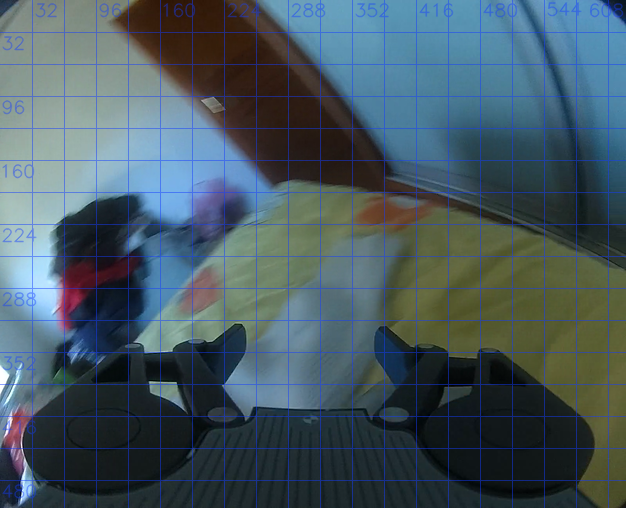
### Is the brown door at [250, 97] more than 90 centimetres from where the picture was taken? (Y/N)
Y.

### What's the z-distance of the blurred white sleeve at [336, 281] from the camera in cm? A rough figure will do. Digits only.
26

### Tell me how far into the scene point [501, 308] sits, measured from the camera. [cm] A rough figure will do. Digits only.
16

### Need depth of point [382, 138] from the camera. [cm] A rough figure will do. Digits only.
101

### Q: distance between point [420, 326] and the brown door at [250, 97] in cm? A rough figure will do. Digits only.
210

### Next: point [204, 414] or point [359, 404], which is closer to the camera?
point [204, 414]

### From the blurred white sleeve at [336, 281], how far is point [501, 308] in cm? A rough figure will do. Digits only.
14

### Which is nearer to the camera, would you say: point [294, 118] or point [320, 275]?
point [320, 275]

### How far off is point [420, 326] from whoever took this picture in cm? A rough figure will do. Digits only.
18

